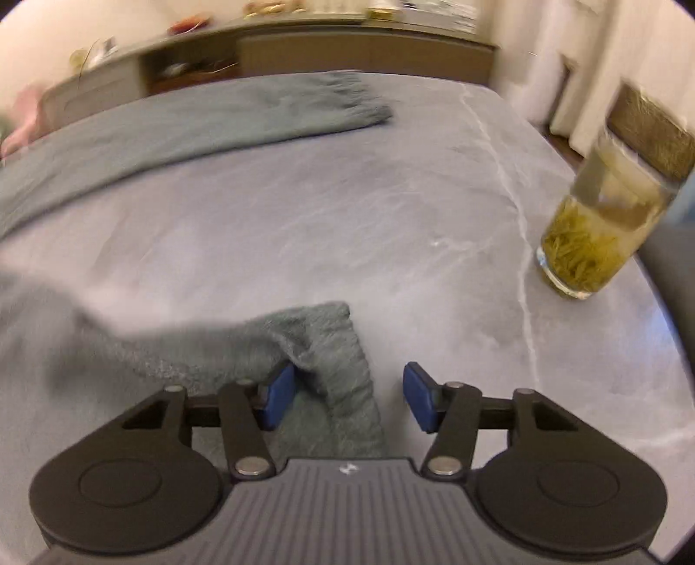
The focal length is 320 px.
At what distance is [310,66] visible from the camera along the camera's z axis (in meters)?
1.15

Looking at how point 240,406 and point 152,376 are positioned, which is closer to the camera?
point 240,406

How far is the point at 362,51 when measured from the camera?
1.14 metres

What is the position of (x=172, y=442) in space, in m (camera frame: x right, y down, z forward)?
(-0.038, 0.032, 0.060)

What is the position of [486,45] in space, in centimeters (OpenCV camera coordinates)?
(71.6, -126.8, 115.5)

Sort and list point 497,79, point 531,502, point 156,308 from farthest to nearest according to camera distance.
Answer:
point 497,79 > point 156,308 > point 531,502

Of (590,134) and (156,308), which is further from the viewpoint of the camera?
(590,134)

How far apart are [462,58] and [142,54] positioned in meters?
1.52

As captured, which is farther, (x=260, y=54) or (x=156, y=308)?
(x=260, y=54)

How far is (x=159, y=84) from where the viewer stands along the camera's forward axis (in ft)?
3.77

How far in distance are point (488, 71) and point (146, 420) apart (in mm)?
1880

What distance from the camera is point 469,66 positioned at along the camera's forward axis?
1243mm

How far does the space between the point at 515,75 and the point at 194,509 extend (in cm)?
194.7

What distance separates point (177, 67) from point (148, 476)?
180.5 centimetres

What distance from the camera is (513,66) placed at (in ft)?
3.96

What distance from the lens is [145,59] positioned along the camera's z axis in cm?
99.3

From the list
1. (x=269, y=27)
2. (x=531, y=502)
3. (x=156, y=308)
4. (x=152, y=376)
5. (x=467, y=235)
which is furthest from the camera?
(x=269, y=27)

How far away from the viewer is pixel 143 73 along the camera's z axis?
104.7cm

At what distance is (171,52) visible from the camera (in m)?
1.12

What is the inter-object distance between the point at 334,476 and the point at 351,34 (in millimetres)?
1538

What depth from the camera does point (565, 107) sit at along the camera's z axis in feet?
4.17

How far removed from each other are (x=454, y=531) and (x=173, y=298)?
7.22 inches

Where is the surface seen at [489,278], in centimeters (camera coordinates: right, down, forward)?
(9.7, -1.3, 20.3)
